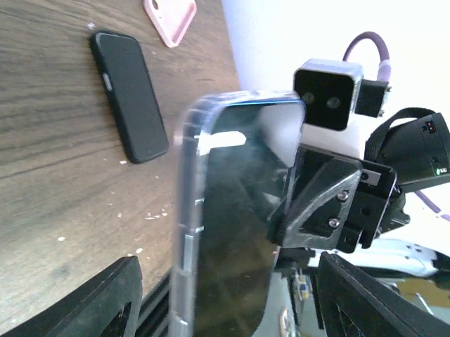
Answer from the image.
> Gripper-to-phone case at (197, 121) alignment offset, please.
left by 1.0 centimetres, then up by 5.0 centimetres
> How far forward until the jaws are level with the phone case at (197, 121)?
1.1 centimetres
